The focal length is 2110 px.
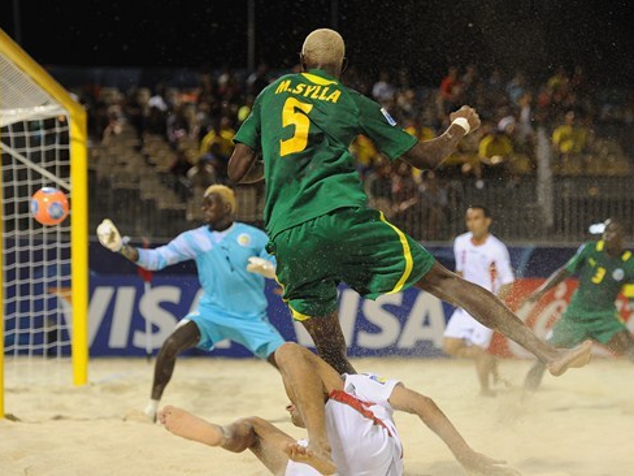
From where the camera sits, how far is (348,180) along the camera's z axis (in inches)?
398

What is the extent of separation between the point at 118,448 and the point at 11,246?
41.6ft

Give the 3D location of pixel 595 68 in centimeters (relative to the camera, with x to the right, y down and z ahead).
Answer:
(504, -306, 3808)

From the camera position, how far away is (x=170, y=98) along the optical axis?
35835 millimetres

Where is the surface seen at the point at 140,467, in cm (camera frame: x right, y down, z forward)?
(-105, 137, 1260)

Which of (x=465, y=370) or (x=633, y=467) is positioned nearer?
(x=633, y=467)

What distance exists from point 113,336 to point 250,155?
15840 millimetres

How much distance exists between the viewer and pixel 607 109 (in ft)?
111

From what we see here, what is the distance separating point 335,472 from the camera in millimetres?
8742

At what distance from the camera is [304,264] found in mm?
10040

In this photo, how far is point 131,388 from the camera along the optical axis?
21204 millimetres

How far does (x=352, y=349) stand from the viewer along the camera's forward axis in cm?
2568

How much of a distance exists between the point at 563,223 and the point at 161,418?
18.6 metres

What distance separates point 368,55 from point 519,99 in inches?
242

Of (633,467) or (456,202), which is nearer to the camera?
(633,467)

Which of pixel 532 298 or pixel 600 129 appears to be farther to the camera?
pixel 600 129

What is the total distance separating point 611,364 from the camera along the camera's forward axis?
75.7ft

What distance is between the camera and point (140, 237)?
27630 millimetres

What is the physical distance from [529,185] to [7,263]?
6.80m

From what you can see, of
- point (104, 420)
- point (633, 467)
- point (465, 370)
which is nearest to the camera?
point (633, 467)

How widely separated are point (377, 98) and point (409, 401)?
2490cm

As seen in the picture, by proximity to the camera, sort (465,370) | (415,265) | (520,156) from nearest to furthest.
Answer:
(415,265) < (465,370) < (520,156)

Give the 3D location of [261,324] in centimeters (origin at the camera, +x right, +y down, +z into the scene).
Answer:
(-45, 71, 1729)
